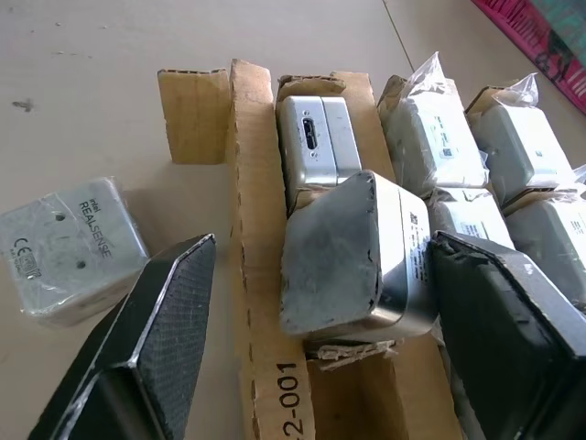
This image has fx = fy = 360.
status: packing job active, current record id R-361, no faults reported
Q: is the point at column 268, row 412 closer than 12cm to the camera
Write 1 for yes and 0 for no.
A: 1
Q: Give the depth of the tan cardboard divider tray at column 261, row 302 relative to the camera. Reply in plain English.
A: The distance between the lens and the tan cardboard divider tray at column 261, row 302 is 11.2cm.
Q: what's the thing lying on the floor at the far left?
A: a silver intel realsense device
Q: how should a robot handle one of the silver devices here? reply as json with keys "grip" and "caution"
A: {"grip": "hold it gently by the flat sides of the casing", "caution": "don't squeeze hard or drop it, and keep the fingers off any port or lens"}
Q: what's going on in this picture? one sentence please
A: a black two-fingered gripper is reaching over a cardboard box holding silver camera-like devices, some wrapped in clear plastic, with another one lying outside the box.
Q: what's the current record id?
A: R-361
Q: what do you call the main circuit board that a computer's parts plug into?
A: the motherboard
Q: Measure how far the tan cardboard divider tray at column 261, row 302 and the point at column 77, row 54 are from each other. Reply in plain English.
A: The segment joining the tan cardboard divider tray at column 261, row 302 and the point at column 77, row 54 has a length of 17.1cm.
